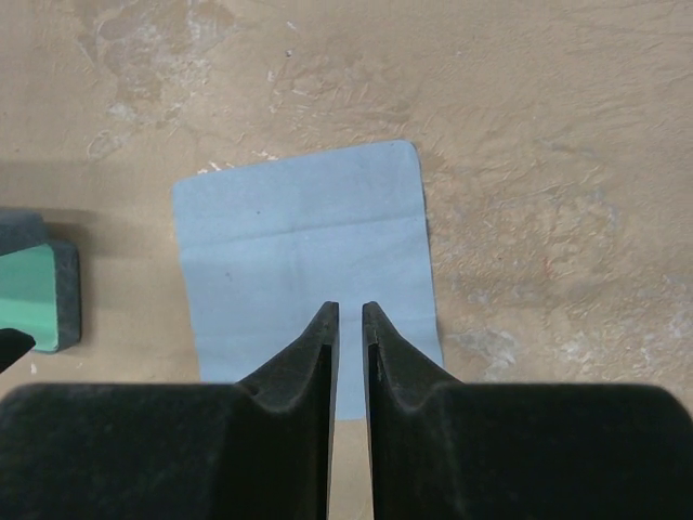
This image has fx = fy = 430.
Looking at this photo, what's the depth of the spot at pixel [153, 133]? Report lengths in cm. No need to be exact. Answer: 23
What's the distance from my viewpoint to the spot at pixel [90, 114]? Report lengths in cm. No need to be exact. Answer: 24
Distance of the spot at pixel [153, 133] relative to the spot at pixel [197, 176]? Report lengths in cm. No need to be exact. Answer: 4
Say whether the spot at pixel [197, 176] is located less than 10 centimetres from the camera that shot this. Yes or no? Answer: no
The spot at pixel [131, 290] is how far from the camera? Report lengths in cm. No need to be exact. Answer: 25
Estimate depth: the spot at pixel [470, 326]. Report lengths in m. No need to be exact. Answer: 0.20
